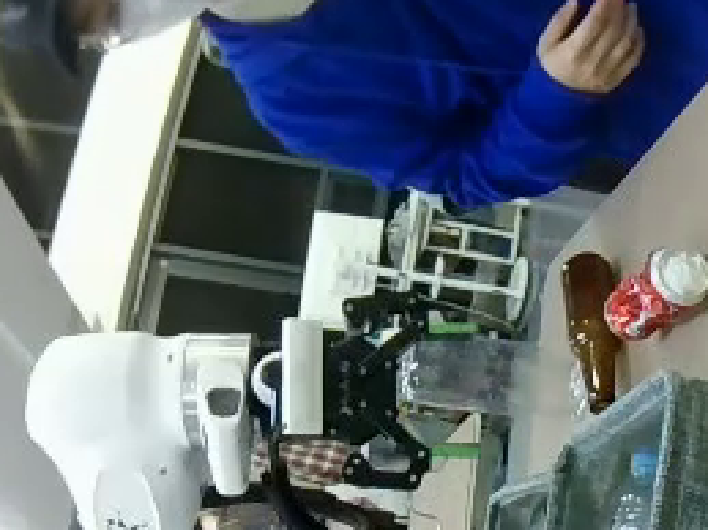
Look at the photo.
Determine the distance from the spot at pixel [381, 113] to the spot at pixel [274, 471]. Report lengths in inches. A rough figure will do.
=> As the crow flies, the spot at pixel [381, 113] to the spot at pixel [274, 471] is 16 in.
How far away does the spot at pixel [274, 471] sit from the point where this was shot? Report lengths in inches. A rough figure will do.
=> The spot at pixel [274, 471] sits 28 in from the camera.
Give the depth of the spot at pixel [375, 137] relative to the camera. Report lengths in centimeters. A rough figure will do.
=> The camera sees the spot at pixel [375, 137] at a depth of 101 cm.
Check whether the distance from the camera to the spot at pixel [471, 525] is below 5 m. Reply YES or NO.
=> YES
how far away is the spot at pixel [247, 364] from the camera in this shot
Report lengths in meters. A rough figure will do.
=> The spot at pixel [247, 364] appears at a camera distance of 0.69 m.
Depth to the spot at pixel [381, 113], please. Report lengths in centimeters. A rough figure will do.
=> The distance from the camera to the spot at pixel [381, 113] is 99 cm.
